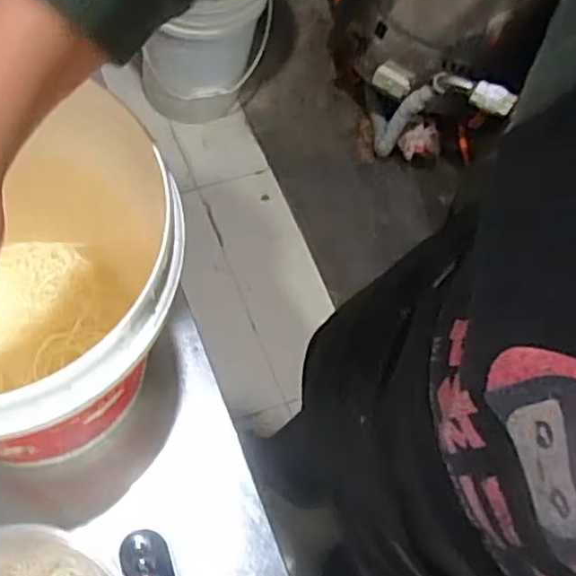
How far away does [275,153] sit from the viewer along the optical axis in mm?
1753

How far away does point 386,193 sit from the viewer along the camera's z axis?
174.0 centimetres

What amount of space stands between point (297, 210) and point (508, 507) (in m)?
1.420

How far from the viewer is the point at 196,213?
1.587 m

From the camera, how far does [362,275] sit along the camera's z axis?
166.0 centimetres

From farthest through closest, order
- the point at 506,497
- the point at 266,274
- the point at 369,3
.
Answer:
the point at 369,3 > the point at 266,274 > the point at 506,497

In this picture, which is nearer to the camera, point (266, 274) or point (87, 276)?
point (87, 276)

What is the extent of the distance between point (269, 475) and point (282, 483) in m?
0.049

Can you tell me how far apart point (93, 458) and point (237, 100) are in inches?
51.90

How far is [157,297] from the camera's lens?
0.370 m

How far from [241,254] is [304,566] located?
2.403 ft

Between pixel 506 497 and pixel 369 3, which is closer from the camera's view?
pixel 506 497

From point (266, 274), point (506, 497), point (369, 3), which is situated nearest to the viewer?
point (506, 497)

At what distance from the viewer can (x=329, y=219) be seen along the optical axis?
1703 mm

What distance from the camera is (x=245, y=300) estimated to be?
1.511m

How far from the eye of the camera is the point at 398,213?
1732 mm

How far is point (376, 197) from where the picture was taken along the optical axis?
1.733 meters

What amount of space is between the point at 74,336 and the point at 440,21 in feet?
4.243

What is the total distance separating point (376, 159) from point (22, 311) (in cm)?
128.7

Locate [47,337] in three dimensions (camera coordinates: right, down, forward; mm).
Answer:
(-229, 47, 558)

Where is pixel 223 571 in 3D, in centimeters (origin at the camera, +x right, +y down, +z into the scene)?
(-5.7, 24.7, 52.8)

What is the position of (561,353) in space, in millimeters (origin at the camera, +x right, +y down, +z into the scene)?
(97, 28, 273)
